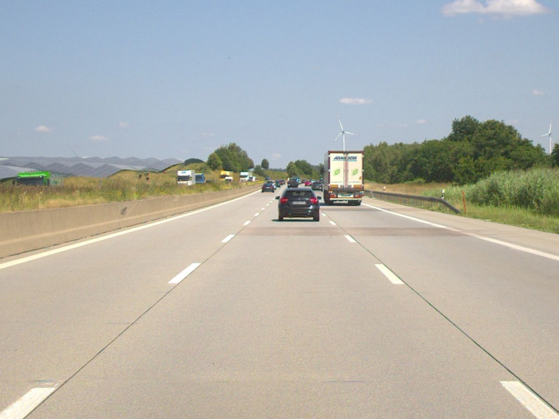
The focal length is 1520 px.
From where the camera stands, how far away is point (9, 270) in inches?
1033

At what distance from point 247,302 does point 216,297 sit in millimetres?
1075

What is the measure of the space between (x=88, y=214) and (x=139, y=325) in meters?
27.3

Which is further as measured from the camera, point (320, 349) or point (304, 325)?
point (304, 325)

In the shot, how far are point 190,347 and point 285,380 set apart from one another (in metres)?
2.47

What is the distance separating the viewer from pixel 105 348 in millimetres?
14137

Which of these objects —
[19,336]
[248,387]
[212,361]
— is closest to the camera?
[248,387]

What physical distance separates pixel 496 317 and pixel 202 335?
3886mm

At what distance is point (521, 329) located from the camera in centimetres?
1613

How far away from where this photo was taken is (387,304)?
19.5 meters

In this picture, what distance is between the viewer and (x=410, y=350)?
14.1 m

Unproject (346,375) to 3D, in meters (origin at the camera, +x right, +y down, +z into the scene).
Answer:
(0.54, 1.32, 12.27)

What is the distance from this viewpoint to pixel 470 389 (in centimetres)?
1138

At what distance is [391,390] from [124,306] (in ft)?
26.2

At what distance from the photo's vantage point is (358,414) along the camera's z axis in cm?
1018

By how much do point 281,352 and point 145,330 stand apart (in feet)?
8.16

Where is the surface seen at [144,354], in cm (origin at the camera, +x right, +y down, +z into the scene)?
(-120, 129, 1367)

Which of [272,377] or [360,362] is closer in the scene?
[272,377]

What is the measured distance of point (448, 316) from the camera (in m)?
17.8

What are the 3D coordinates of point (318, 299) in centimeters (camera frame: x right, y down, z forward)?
(51, 117, 2004)

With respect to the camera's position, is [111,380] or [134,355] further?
[134,355]

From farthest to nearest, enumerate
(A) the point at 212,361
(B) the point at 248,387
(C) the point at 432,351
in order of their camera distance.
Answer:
1. (C) the point at 432,351
2. (A) the point at 212,361
3. (B) the point at 248,387

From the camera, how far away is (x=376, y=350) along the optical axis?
1403 cm
